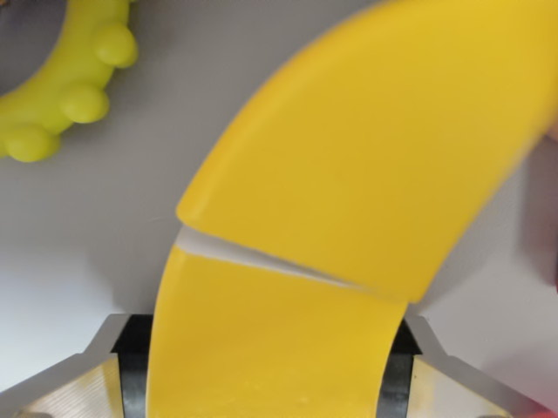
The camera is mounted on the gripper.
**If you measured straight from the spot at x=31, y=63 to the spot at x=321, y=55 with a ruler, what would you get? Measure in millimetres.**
The spot at x=31, y=63 and the spot at x=321, y=55 are 61 mm apart.

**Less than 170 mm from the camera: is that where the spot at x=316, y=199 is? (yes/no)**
Yes

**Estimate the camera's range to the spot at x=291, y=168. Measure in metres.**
The estimated depth of the spot at x=291, y=168 from the camera is 0.069 m.

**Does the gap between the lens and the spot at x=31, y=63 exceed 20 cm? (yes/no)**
No

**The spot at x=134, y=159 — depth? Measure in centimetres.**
The range from the camera to the spot at x=134, y=159 is 9.6 cm.

